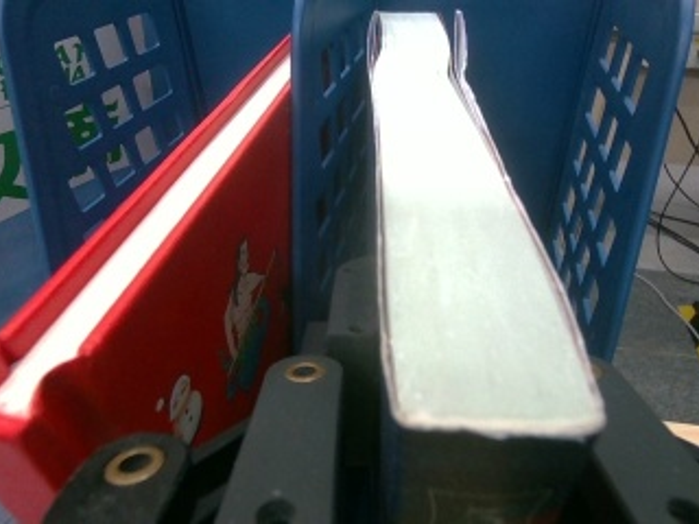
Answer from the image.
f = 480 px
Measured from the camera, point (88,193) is 16.9 cm away.
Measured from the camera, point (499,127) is 19.3 cm away.
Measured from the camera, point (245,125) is 9.9 cm away.
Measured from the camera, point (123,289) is 5.8 cm away.
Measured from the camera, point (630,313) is 131.1 cm away.
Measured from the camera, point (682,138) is 123.1 cm away.
